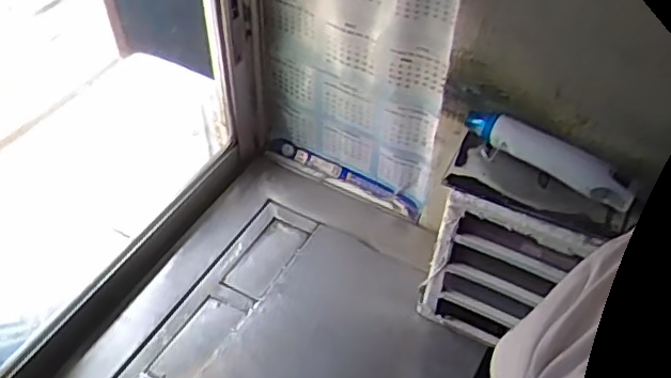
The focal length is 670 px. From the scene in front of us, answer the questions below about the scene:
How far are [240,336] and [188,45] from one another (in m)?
0.755

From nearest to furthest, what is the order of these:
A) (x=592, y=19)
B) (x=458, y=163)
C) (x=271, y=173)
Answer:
(x=592, y=19) → (x=458, y=163) → (x=271, y=173)

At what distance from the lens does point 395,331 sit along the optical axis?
0.986m

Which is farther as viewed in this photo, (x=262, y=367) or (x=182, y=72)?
(x=182, y=72)

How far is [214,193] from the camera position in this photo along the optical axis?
44.67 inches

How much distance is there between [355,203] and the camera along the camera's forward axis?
114.0 cm

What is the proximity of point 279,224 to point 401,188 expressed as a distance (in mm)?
208

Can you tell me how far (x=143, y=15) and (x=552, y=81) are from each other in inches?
36.99

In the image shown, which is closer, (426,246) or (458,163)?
(458,163)

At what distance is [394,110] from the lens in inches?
39.59

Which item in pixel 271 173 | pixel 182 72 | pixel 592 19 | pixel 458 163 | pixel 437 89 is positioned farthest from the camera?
pixel 182 72

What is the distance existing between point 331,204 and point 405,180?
0.134m

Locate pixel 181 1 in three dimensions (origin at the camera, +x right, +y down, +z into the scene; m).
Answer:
(-0.323, -0.393, 1.409)

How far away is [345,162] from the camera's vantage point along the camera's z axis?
1.155 m

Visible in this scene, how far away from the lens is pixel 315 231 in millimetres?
1087

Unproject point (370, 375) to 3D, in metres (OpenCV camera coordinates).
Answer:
(0.049, 0.261, 0.942)

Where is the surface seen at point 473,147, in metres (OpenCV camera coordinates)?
(0.178, -0.053, 0.867)

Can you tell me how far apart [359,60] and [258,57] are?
185 mm

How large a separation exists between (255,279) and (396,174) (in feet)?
0.921

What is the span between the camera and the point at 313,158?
1.182 m

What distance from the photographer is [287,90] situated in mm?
1128

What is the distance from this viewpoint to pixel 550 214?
0.794 meters
